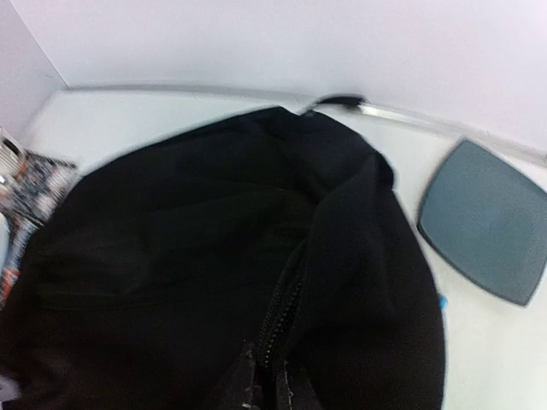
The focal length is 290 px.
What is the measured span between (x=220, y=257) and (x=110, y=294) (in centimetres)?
12.3

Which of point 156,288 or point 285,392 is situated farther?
point 156,288

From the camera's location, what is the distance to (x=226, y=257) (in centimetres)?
27.1

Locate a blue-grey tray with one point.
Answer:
(487, 218)

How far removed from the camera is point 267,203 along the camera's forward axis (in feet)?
0.940

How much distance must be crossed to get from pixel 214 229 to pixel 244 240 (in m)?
0.031

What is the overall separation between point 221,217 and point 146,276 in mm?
96

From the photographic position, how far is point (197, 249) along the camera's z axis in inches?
10.67

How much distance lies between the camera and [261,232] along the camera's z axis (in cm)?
28.0

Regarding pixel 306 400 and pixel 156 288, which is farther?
pixel 156 288

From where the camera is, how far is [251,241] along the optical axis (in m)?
0.277

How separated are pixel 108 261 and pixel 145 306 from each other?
0.213ft

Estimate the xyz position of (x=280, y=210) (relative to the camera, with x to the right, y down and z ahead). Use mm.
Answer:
(3, 7, 286)

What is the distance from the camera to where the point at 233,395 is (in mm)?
62

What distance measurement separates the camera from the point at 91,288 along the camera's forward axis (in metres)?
0.252

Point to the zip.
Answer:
(278, 316)

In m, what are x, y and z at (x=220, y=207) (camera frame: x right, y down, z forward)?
(-0.057, 0.004, 0.284)

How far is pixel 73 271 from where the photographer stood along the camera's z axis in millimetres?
260
